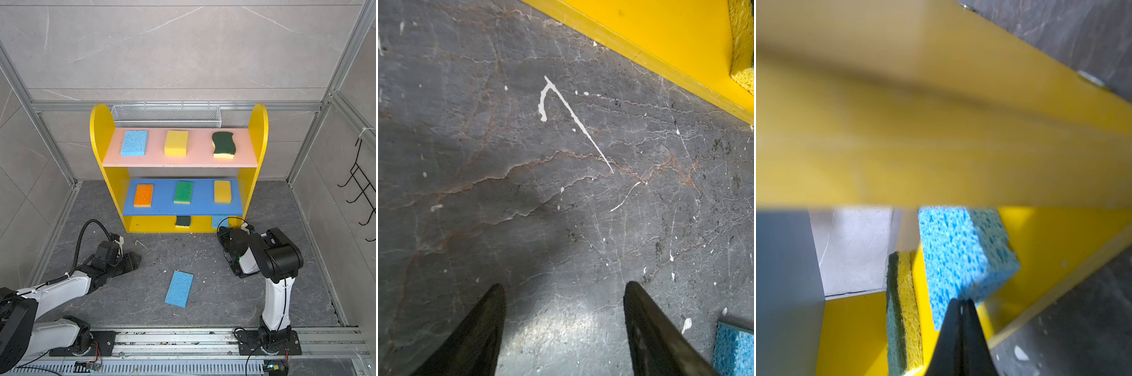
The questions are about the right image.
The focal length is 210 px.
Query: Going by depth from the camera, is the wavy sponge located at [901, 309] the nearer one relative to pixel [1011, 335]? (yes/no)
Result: no
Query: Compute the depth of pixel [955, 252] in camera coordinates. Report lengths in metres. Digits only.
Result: 0.097
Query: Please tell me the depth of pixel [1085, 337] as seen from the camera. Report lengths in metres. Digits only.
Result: 0.062
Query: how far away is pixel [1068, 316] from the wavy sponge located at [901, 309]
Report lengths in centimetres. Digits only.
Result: 18.4
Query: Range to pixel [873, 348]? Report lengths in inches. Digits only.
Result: 16.1
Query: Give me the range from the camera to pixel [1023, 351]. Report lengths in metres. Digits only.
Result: 0.088
